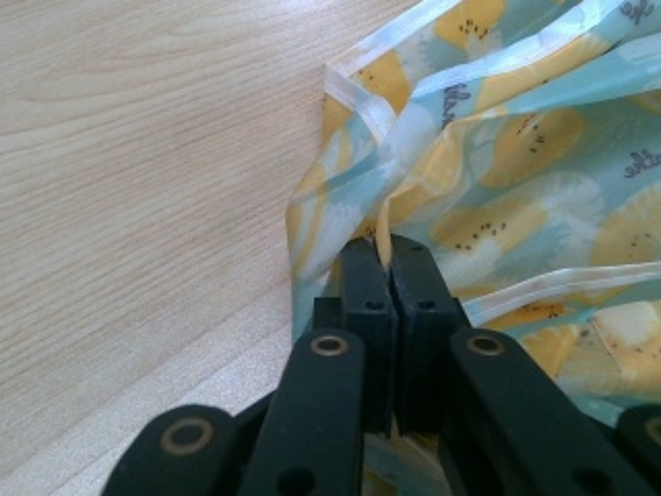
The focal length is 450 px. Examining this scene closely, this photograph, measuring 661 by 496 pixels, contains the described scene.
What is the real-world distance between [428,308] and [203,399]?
0.068 metres

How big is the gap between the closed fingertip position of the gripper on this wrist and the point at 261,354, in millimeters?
37

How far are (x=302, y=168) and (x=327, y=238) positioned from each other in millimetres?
46

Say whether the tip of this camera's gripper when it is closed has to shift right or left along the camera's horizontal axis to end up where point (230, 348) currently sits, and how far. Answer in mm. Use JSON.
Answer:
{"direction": "left", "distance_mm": 38}

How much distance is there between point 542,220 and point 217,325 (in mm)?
90

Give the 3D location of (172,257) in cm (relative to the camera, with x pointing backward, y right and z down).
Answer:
(-13.0, -4.6, 0.3)

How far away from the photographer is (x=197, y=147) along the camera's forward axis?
14.5 cm

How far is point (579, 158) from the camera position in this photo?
12.1cm

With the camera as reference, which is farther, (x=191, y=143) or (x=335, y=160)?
(x=191, y=143)

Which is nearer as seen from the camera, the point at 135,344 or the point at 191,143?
the point at 135,344

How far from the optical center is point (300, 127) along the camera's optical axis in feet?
0.490

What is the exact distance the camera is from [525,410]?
56mm

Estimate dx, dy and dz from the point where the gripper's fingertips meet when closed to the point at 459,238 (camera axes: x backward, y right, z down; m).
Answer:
(-0.002, 0.022, -0.010)

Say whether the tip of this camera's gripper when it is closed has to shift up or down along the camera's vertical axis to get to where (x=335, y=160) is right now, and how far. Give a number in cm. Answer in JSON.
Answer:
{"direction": "up", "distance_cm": 3.1}

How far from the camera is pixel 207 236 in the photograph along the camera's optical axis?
0.133 metres

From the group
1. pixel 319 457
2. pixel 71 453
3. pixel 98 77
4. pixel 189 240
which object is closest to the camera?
pixel 319 457

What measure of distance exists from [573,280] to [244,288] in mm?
86

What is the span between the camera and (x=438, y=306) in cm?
7.6

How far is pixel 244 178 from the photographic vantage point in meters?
0.141

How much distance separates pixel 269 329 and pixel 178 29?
11.6 cm

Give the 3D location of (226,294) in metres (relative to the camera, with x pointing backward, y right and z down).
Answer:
(-0.127, -0.029, 0.013)

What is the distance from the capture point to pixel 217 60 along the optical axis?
159 mm

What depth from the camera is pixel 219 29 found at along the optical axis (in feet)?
0.539

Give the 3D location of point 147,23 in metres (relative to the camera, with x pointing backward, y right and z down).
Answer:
(-0.164, -0.067, -0.082)

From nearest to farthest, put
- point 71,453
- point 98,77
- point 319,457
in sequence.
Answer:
point 319,457 → point 71,453 → point 98,77

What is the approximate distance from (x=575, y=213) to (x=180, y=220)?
0.110 m
